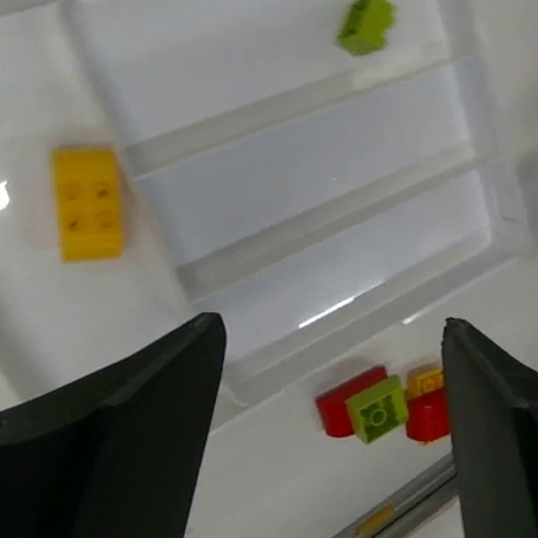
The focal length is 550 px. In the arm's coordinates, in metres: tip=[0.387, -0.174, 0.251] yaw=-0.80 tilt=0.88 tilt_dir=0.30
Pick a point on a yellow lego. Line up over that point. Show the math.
Yellow lego: at (86, 177)
Where the gripper would land: (166, 252)
Offset right in the image ~ -0.046 m
Offset up in the image ~ 0.045 m
Image right, in the arm's axes = (cos(yaw), sin(yaw)) = (cos(-0.80), sin(-0.80)) = (0.697, -0.717)
Image up, in the arm's axes = (-sin(yaw), cos(yaw)) = (0.717, 0.697)
Move = offset right * image right + offset up * image up = -0.046 * (0.697, -0.717) + 0.045 * (0.717, 0.697) = (0.000, 0.064) m
Goal = tip + move = (0.387, -0.174) + (0.000, 0.064) = (0.387, -0.110) m
Distance to move = sqrt(0.000**2 + 0.064**2) = 0.064 m
Lined up before moving (within 0.02 m)? 0.064 >= 0.02, so no
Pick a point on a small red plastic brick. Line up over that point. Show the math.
Small red plastic brick: at (428, 409)
Where the gripper would land: (166, 252)
Offset right in the image ~ 0.194 m
Offset up in the image ~ -0.133 m
Image right, in the arm's axes = (cos(yaw), sin(yaw)) = (cos(-0.80), sin(-0.80)) = (0.697, -0.717)
Image up, in the arm's axes = (-sin(yaw), cos(yaw)) = (0.717, 0.697)
Move = offset right * image right + offset up * image up = 0.194 * (0.697, -0.717) + (-0.133) * (0.717, 0.697) = (0.040, -0.232) m
Goal = tip + move = (0.387, -0.174) + (0.040, -0.232) = (0.427, -0.406) m
Distance to move = sqrt(0.040**2 + (-0.232)**2) = 0.235 m
Lined up before moving (within 0.02 m)? 0.235 >= 0.02, so no
